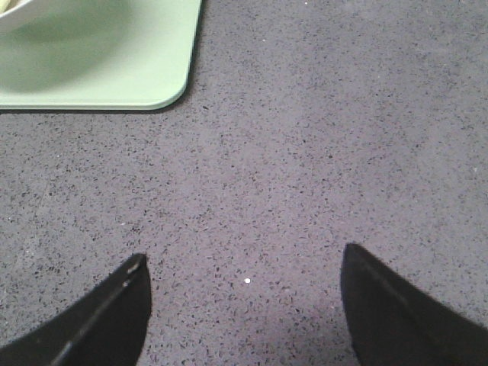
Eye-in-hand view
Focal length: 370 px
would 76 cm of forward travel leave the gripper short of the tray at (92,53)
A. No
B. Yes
A
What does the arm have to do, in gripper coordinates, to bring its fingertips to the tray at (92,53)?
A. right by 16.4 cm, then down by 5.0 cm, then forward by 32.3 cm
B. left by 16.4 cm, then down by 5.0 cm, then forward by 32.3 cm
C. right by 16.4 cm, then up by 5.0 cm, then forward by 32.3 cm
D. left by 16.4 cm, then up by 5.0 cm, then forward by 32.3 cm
D
